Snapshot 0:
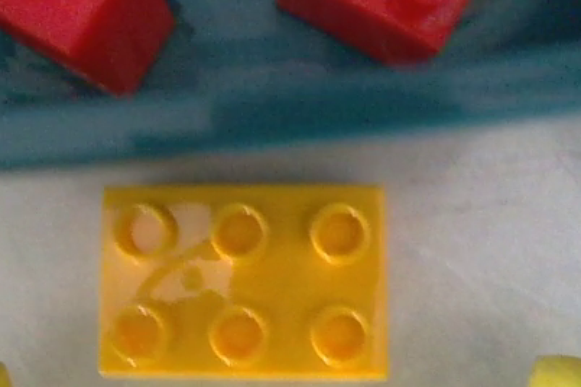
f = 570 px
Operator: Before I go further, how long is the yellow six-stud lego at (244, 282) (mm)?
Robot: The longest measurement of the yellow six-stud lego at (244, 282) is around 47 millimetres.
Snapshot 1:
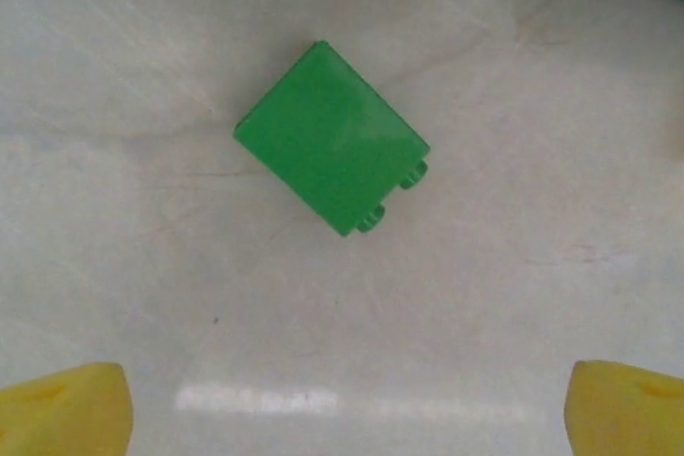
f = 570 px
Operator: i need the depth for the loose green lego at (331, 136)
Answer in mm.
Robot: The distance between the lens and the loose green lego at (331, 136) is 139 millimetres.
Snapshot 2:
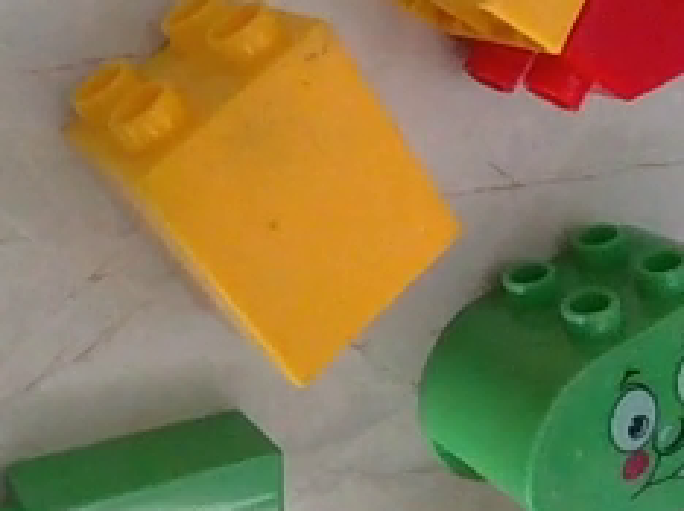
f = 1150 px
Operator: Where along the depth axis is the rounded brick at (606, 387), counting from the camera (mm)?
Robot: From where the picture was taken, the rounded brick at (606, 387) is about 180 millimetres away.
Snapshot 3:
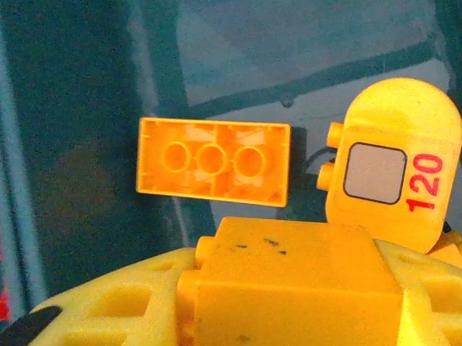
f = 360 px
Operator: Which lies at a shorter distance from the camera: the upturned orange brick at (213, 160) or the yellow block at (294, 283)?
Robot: The nearer to the camera, of the upturned orange brick at (213, 160) and the yellow block at (294, 283), is the yellow block.
